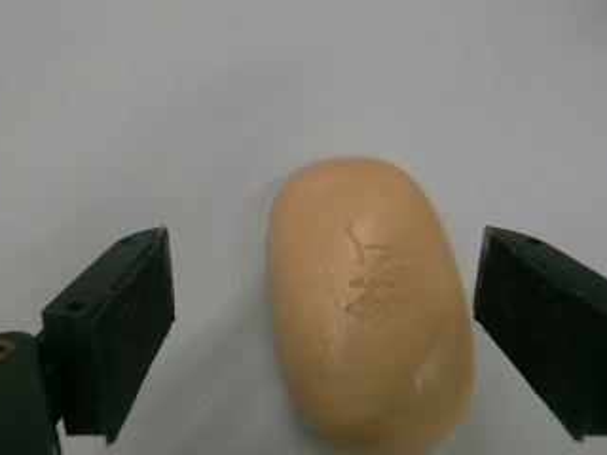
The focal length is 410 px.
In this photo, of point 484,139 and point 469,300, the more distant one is point 484,139.
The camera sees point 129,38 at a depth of 0.186 m.
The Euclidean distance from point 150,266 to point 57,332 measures 0.024 m.
